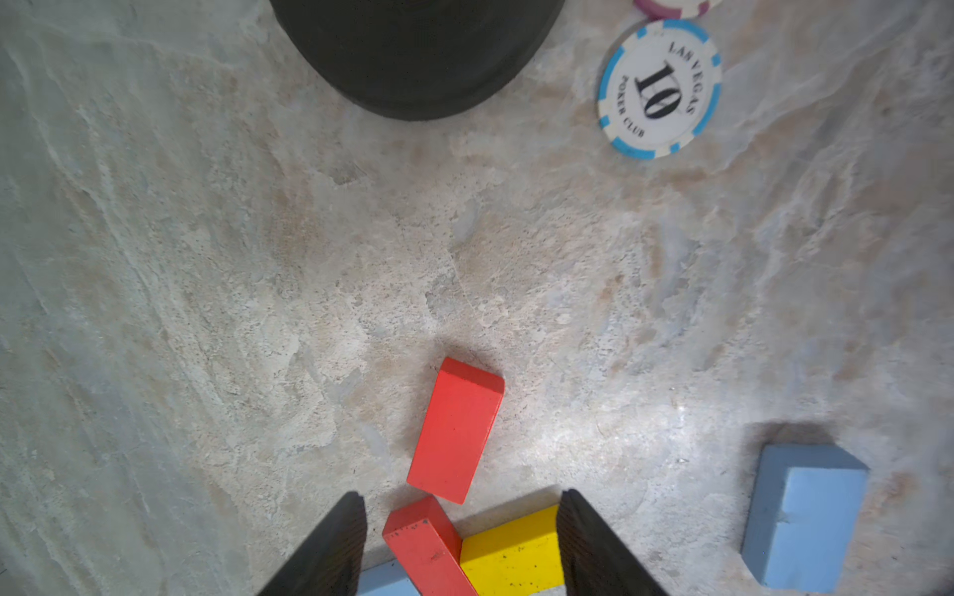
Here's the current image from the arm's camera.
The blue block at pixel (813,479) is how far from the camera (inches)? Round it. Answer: The camera is 5 inches from the blue block at pixel (813,479).
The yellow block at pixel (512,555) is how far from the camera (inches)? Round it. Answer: The camera is 6 inches from the yellow block at pixel (512,555).
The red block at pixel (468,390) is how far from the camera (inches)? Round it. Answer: The camera is 6 inches from the red block at pixel (468,390).
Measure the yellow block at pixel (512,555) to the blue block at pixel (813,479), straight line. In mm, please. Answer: Straight line: 128 millimeters.
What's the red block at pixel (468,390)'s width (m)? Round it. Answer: That'd be about 0.03 meters.
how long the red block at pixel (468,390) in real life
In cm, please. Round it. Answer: I'd say 6 centimeters.
